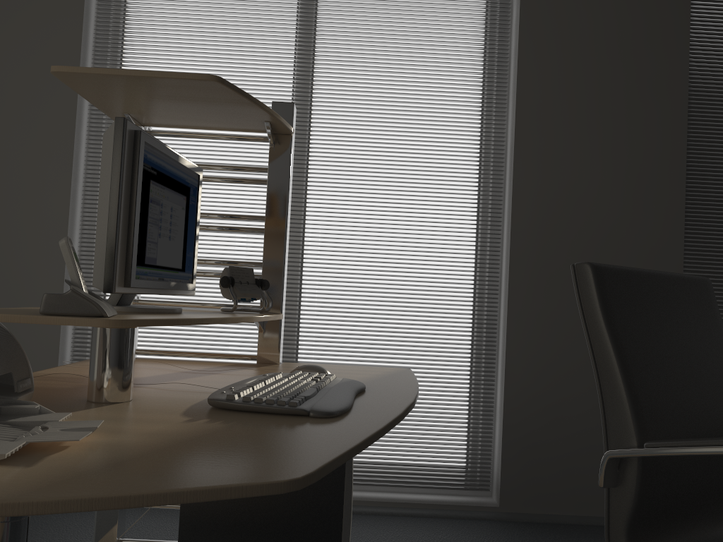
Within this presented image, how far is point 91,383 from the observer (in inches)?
45.7

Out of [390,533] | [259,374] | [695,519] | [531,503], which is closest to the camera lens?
[695,519]

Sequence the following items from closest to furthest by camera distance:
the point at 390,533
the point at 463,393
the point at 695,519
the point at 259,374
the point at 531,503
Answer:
the point at 695,519, the point at 259,374, the point at 390,533, the point at 531,503, the point at 463,393

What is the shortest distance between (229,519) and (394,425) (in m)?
0.80

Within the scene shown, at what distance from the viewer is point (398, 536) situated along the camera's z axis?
2.52 m

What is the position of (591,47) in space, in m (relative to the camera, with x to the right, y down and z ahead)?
(1.07, -1.04, 2.90)

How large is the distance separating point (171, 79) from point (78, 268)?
0.57m

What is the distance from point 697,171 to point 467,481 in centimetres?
181

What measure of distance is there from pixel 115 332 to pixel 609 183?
240 centimetres

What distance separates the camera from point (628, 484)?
3.76 feet

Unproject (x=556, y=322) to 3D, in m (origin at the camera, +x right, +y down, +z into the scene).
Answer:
(0.88, 0.23, 2.84)

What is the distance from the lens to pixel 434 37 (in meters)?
2.98

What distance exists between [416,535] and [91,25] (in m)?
2.72

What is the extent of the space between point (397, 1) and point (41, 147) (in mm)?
1772

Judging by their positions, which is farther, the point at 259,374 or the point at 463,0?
the point at 463,0

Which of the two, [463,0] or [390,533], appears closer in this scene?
[390,533]

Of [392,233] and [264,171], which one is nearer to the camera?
[264,171]

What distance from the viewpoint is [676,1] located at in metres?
2.92

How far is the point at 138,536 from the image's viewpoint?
239 cm

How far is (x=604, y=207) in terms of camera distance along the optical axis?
2.87m

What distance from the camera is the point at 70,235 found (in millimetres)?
2852

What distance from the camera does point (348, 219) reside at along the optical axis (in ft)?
9.95

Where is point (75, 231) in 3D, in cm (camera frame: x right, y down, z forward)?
(-132, -18, 289)
